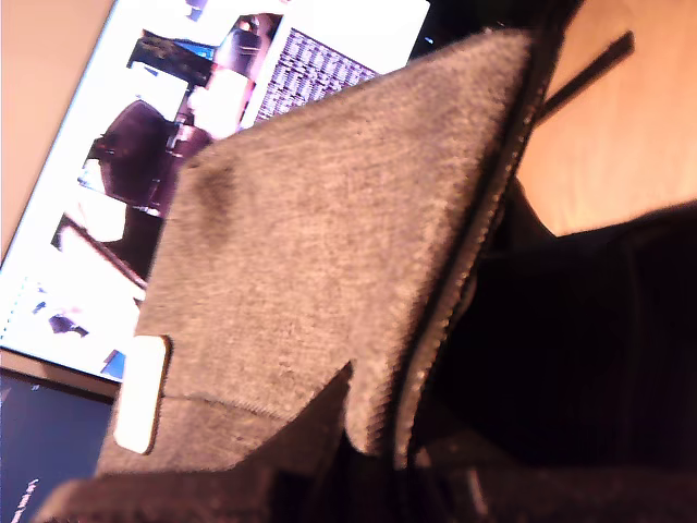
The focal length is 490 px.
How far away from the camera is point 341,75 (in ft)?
1.867

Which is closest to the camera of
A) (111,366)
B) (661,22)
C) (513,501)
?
(513,501)

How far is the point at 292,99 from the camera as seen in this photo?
21.93 inches

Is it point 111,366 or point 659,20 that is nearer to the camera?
point 659,20

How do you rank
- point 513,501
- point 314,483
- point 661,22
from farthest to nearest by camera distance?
point 661,22 → point 314,483 → point 513,501

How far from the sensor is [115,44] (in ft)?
1.681

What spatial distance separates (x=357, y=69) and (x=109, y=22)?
26.5 centimetres

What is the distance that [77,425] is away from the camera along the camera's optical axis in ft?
1.645

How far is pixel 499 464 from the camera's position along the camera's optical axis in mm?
78

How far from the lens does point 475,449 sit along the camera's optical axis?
0.085m

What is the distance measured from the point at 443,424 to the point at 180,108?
0.523 meters

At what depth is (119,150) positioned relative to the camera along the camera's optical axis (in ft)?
1.709

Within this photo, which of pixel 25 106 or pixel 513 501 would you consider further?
pixel 25 106

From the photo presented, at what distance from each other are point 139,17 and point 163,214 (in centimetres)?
20.4

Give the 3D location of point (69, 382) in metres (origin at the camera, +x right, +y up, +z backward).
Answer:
(-0.300, -0.121, -0.519)

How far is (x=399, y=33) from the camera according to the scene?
0.582 meters

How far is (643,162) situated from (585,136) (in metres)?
0.081

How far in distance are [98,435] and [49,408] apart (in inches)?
2.18

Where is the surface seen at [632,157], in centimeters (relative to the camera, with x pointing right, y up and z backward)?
(21.3, 8.5, -38.3)

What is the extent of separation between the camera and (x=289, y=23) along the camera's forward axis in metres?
0.551

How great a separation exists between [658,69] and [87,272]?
56.3 cm

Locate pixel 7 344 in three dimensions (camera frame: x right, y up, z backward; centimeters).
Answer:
(-36.0, -8.0, -50.9)
